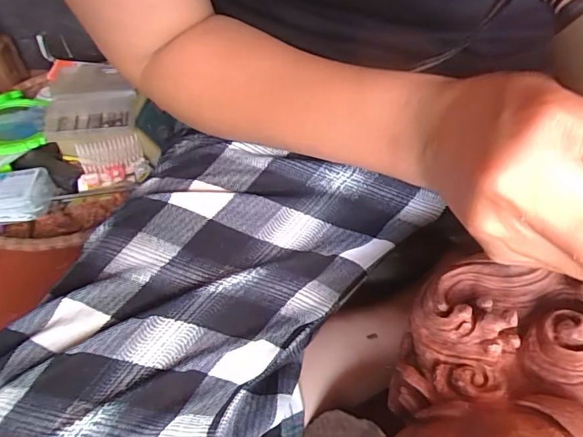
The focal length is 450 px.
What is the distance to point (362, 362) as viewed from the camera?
358 millimetres

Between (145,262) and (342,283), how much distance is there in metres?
0.136

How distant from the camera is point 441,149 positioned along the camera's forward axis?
0.186m

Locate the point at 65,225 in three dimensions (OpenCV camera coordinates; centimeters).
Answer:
(-25.0, 0.8, 50.6)

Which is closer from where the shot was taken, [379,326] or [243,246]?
[243,246]

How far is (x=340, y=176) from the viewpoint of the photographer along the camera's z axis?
1.038 ft

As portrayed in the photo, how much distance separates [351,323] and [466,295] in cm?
15.1

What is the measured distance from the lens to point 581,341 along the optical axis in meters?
0.190

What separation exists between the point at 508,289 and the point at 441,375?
0.055 meters

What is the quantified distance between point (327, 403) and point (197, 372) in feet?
0.398

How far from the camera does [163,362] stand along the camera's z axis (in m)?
0.263

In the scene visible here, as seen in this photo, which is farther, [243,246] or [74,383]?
[243,246]

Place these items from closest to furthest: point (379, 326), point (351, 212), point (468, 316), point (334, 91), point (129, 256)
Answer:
point (468, 316), point (334, 91), point (129, 256), point (351, 212), point (379, 326)

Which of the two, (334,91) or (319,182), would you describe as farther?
(319,182)

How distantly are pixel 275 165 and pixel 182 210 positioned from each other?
2.77 inches

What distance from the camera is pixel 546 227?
141 mm

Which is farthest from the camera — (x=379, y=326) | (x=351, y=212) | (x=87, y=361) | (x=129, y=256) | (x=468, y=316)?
(x=379, y=326)

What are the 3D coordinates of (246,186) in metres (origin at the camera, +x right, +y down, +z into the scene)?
(-0.031, -0.022, 0.312)

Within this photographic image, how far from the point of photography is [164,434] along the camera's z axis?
257mm

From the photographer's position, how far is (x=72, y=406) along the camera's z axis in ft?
0.818

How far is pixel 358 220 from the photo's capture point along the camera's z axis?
0.319 meters

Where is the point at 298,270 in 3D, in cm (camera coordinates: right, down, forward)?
(0.5, 3.4, 29.8)

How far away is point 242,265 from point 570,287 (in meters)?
0.182
